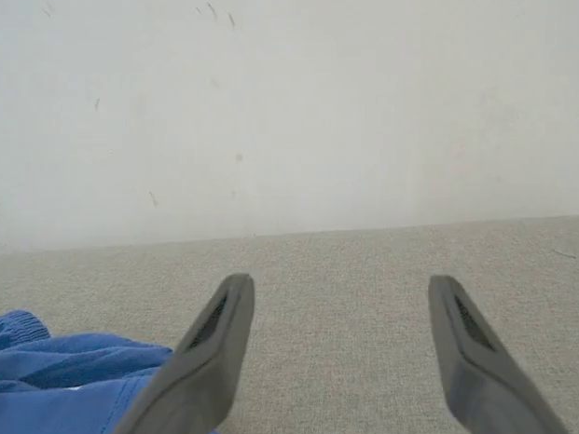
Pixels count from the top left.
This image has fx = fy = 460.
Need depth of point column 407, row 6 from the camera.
47.6 centimetres
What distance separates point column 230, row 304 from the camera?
9.9 centimetres
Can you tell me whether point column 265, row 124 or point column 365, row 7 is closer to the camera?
Point column 365, row 7
